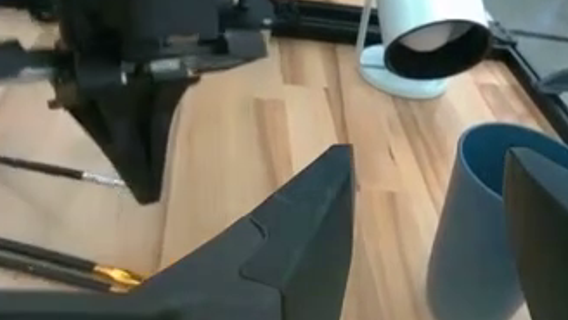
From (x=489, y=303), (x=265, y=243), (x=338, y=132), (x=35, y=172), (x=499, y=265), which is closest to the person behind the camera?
(x=265, y=243)

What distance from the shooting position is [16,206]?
1.336 ft

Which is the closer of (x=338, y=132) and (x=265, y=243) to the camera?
(x=265, y=243)

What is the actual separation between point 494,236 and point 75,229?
0.266 m

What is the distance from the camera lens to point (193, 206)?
42.4 centimetres

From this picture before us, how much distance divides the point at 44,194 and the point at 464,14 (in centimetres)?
35.9

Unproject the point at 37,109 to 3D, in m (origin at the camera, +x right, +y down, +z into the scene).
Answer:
(-0.193, -0.042, 0.490)

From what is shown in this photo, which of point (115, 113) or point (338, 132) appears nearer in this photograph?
point (115, 113)

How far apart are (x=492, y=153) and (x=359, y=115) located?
0.217 m

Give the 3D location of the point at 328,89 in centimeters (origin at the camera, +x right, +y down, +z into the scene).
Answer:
(4.6, -7.2, 57.4)

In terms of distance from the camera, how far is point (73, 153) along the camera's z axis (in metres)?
0.454

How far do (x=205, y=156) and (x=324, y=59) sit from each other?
215 millimetres

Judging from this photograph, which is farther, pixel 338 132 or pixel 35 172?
pixel 338 132

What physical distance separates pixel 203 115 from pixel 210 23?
212 millimetres

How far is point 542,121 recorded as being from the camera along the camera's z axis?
0.583m

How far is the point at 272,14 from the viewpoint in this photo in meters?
0.635

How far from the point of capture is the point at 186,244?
396 millimetres

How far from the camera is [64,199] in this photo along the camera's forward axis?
0.417 m

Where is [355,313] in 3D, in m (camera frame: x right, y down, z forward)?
(0.047, 0.098, 0.366)

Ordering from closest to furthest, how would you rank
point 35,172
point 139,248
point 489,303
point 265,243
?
point 265,243
point 489,303
point 139,248
point 35,172

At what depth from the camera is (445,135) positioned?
21.16 inches

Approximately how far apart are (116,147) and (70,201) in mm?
100

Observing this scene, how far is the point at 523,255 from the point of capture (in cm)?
9.3
